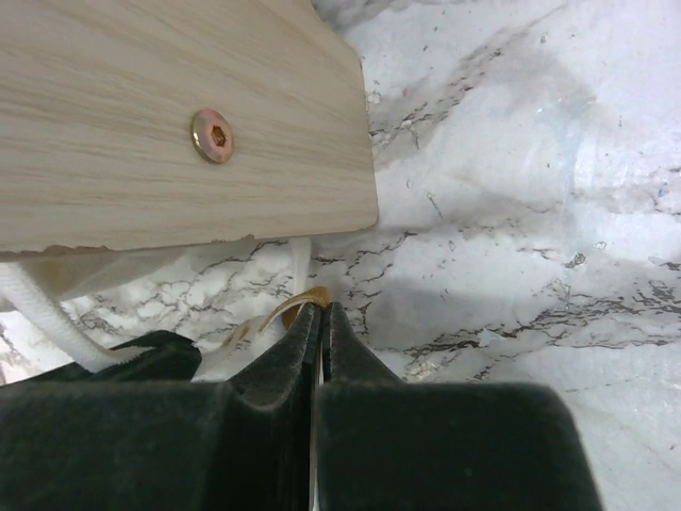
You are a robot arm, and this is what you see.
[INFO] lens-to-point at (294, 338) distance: 108 mm.
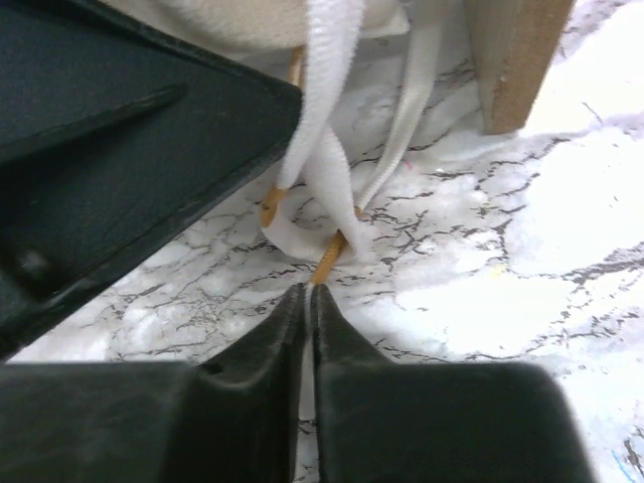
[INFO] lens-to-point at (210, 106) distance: 86 mm.
